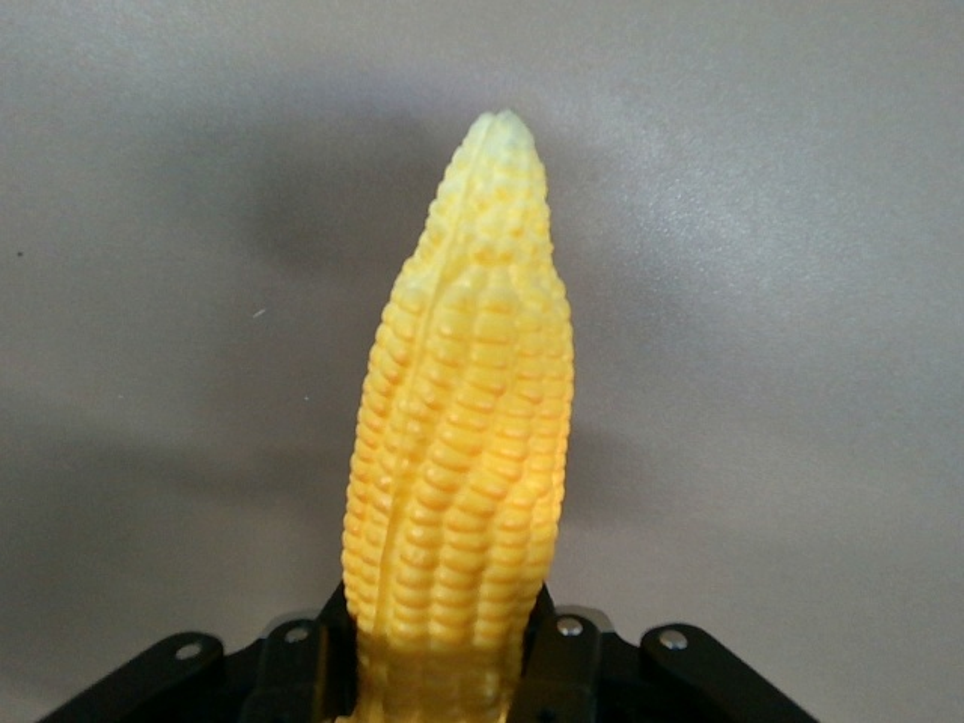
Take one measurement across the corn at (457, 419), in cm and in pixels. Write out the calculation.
Physical size ~ 4.0 cm
Edge pixels: (361, 409), (567, 431)
Size in the image = sqrt((567 - 361)**2 + (431 - 409)**2) = 207 px
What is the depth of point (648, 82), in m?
0.158
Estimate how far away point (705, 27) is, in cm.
15.3
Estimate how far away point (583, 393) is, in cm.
18.3
